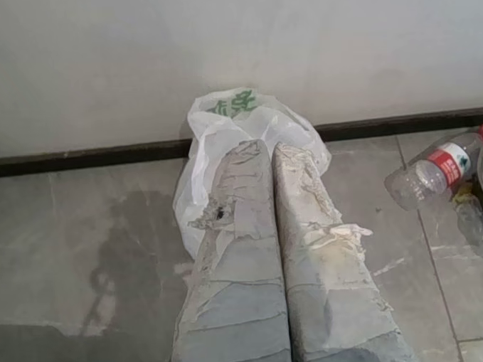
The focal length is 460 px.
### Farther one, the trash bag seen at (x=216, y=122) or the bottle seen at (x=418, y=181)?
The bottle, I'd say.

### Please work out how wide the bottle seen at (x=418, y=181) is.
Maybe 6.3 cm.

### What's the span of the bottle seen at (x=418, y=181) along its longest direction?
I make the bottle seen at (x=418, y=181) about 16.5 cm.

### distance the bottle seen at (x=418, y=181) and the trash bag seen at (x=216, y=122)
Somewhere around 41.0 cm.

